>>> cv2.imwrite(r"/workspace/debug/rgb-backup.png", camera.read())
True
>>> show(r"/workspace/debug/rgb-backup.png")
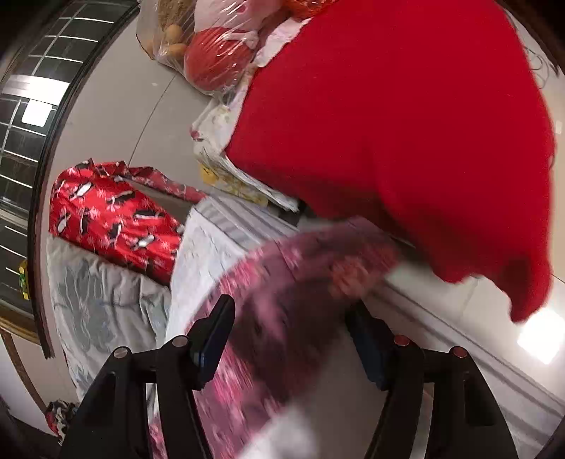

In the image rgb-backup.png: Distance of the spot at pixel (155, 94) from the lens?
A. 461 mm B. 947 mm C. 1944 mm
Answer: A. 461 mm
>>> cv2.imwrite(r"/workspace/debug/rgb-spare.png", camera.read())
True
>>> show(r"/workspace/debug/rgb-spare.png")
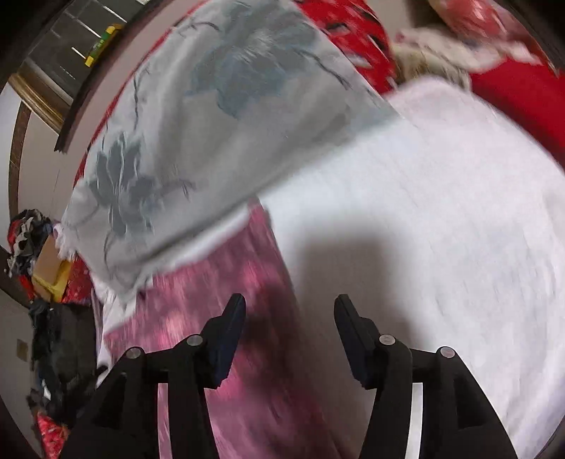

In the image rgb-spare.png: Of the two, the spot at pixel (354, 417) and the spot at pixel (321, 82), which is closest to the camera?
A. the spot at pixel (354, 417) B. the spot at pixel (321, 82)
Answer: A. the spot at pixel (354, 417)
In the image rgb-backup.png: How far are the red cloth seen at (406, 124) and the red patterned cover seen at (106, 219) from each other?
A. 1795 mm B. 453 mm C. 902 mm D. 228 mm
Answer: B. 453 mm
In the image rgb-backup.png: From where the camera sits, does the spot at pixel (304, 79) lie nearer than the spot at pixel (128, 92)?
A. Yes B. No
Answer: A. Yes
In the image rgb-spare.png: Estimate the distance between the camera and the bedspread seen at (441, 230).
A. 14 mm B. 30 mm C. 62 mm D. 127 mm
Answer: D. 127 mm
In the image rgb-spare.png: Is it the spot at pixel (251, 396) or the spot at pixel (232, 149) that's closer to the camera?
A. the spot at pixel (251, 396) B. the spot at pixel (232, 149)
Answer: A. the spot at pixel (251, 396)
